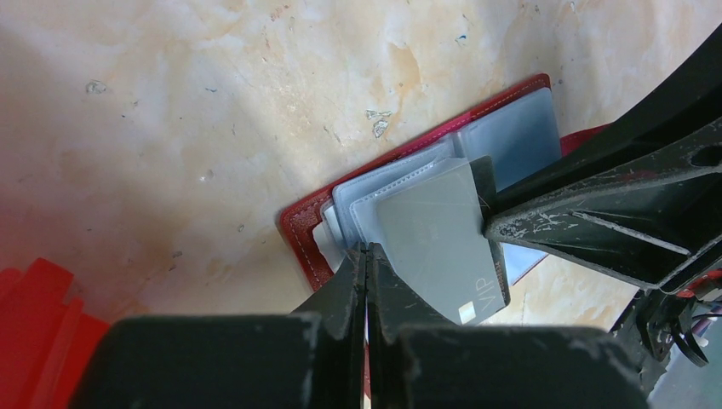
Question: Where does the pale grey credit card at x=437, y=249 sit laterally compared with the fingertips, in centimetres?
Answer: right 3.1 centimetres

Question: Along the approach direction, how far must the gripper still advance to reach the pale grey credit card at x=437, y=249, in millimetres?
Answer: 8 millimetres

